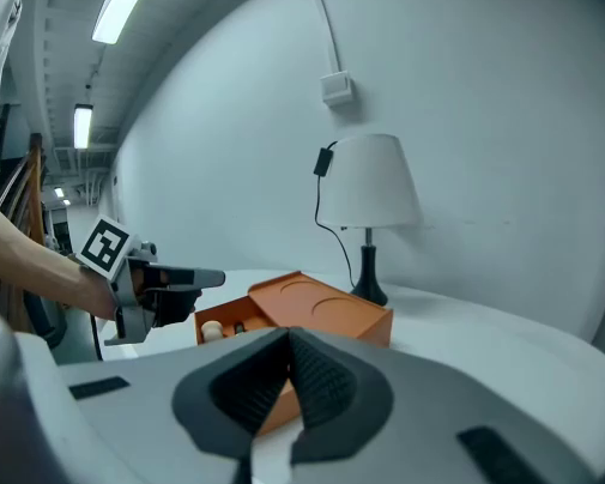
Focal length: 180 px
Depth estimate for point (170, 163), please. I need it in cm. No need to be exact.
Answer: In this image, the depth of point (170, 163) is roughly 99 cm.
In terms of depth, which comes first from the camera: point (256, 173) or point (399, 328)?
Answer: Comparing point (256, 173) with point (399, 328), the nearer to the camera is point (399, 328).
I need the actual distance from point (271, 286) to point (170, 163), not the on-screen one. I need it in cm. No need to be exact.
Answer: The real-world distance between point (271, 286) and point (170, 163) is approximately 119 cm.
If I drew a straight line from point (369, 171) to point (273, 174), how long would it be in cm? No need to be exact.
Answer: A string stretched from point (369, 171) to point (273, 174) would measure 41 cm.
